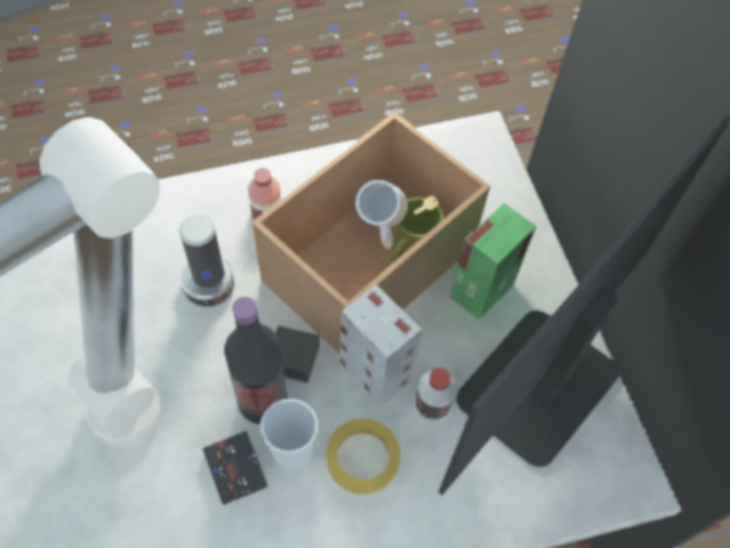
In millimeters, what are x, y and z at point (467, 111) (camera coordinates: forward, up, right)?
(2492, 480, 301)

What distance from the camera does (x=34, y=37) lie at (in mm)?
2591

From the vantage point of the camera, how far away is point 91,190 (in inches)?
31.18

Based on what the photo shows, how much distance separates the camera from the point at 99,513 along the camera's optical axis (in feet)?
3.793

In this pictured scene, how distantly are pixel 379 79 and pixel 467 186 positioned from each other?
4.392 feet

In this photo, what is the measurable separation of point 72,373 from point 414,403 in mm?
497

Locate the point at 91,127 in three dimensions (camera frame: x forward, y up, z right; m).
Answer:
(0.830, 0.148, -0.274)

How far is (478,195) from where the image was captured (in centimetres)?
124.9

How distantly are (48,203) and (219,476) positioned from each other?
51.2 cm

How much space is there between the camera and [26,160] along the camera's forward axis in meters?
2.348

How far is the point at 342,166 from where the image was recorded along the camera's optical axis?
4.254 ft

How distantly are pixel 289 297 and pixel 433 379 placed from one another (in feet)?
0.913

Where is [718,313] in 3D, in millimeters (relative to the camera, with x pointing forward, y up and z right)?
(1193, -57, 495)

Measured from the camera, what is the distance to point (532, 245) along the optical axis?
1.411 m

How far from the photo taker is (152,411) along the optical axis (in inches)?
47.25

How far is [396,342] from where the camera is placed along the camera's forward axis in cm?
110.9
